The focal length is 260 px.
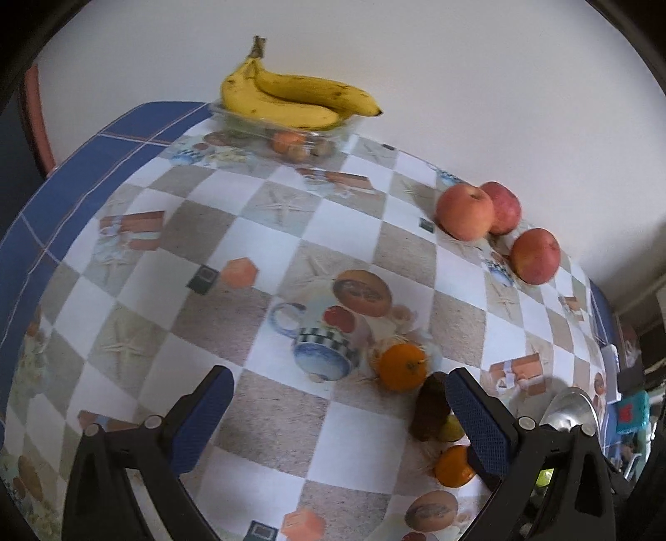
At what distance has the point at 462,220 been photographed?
252 mm

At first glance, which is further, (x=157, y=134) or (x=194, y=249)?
(x=157, y=134)

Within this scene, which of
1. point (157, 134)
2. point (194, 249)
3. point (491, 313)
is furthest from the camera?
point (157, 134)

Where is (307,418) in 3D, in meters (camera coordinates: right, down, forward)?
(-0.021, 0.087, 0.160)

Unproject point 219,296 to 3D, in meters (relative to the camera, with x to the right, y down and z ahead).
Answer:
(-0.092, 0.003, 0.185)

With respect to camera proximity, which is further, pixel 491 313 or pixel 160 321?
pixel 491 313

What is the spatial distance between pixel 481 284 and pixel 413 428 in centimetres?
17.5

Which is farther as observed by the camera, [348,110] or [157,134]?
[157,134]

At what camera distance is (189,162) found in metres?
0.247

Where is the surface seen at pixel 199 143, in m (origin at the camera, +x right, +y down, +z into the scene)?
(-0.190, -0.205, 0.270)

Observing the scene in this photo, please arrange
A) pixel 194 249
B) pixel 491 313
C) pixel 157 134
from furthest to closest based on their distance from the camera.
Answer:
pixel 157 134, pixel 491 313, pixel 194 249

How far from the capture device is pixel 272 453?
0.468ft

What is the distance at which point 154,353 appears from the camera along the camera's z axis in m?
0.151

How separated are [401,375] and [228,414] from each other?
12.2cm

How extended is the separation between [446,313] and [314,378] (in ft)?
0.441

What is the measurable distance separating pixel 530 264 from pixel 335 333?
0.267 metres

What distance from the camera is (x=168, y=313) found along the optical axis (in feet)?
0.552

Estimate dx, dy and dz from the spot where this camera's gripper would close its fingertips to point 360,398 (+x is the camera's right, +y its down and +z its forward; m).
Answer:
(0.017, 0.043, 0.046)

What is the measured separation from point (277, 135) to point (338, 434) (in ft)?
0.990

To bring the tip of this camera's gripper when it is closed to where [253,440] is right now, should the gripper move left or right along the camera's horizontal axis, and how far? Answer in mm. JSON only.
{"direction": "left", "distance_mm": 56}

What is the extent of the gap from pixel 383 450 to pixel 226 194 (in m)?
0.273

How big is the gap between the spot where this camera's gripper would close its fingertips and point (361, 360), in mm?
64

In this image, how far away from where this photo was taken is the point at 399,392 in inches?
7.24

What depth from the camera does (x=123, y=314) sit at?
0.155 m

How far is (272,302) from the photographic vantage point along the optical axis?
19.4 centimetres

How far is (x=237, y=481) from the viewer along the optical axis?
0.126m

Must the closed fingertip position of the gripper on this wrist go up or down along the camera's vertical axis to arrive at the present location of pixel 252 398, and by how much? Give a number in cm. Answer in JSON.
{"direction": "down", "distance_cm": 3.8}
